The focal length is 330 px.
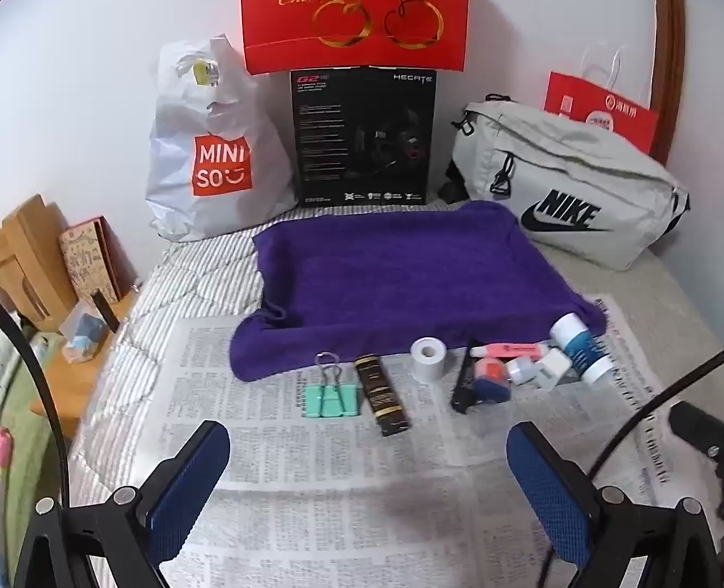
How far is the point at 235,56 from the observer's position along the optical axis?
32.3cm

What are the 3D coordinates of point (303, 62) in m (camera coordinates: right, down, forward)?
(-0.082, -0.329, 0.381)

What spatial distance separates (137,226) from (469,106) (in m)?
0.713

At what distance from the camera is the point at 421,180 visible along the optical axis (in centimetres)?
52.0

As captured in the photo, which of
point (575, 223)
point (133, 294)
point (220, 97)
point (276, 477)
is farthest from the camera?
point (133, 294)

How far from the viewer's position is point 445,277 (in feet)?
1.277

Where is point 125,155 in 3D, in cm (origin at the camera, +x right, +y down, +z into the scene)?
(-48.8, -30.4, 52.1)

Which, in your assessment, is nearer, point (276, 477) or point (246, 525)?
point (246, 525)

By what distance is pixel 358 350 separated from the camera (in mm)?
296

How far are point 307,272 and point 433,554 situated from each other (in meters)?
0.327

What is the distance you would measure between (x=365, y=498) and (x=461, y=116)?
59.6cm

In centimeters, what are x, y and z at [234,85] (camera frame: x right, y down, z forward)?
(-15.6, -26.1, 32.9)

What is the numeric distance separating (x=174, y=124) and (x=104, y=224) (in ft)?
1.424

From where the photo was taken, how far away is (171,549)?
5.3 cm

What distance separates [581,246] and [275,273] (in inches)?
17.23

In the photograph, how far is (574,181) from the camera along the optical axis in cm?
39.2

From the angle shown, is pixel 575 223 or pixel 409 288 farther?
pixel 575 223

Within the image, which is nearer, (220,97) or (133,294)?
(220,97)

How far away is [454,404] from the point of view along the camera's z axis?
256mm

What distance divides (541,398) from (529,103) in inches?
21.51

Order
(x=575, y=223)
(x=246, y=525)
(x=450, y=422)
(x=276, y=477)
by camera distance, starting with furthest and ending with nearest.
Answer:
(x=575, y=223) → (x=450, y=422) → (x=276, y=477) → (x=246, y=525)

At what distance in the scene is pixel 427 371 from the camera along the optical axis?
0.271 meters

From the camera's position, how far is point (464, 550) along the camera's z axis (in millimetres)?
165
